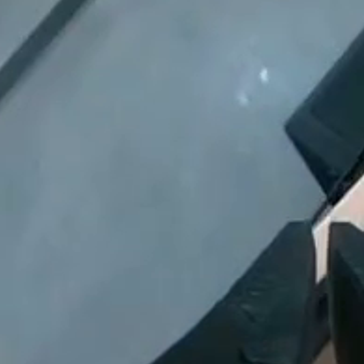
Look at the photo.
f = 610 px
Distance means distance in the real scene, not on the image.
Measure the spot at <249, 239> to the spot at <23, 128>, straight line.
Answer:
0.6 m
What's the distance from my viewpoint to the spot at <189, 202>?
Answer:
1.2 m
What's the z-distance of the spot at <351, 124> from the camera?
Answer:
0.6 m
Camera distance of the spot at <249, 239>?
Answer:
1.2 m
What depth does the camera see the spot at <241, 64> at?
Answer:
1.2 m
